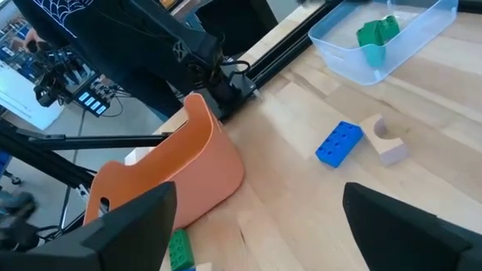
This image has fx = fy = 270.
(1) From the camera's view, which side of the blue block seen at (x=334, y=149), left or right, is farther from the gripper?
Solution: Right.
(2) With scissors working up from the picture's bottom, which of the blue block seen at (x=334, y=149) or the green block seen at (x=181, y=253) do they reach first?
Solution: The green block.
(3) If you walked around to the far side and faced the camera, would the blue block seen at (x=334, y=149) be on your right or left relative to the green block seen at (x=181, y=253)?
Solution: Left.
